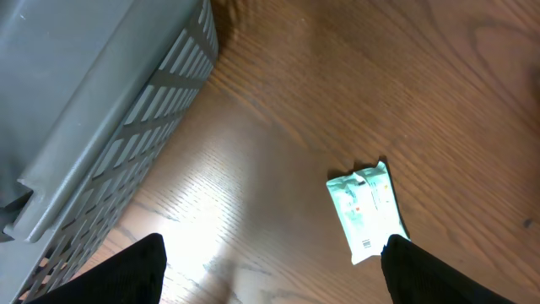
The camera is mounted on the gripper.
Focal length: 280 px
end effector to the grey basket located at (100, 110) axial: 3.5 cm
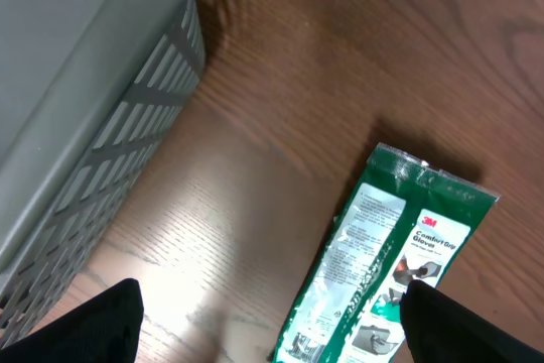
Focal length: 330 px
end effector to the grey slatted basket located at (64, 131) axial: 6.2 cm
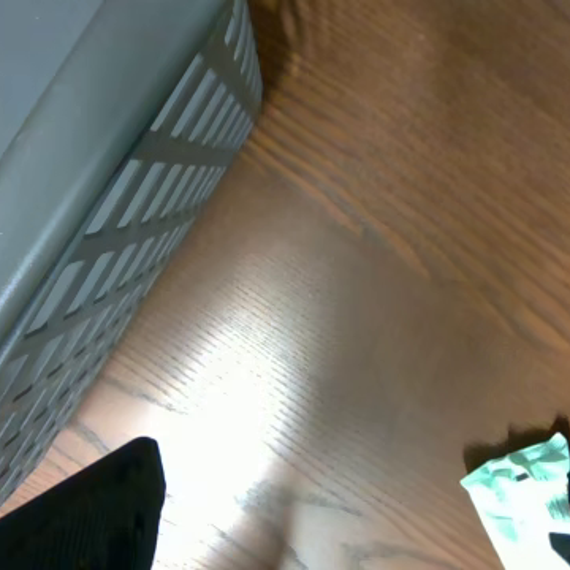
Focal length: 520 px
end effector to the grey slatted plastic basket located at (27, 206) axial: 3.5 cm
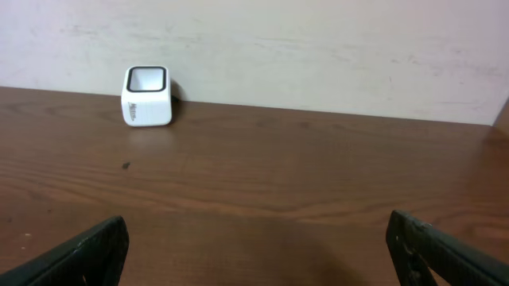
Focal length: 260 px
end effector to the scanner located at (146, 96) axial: 38.3 cm
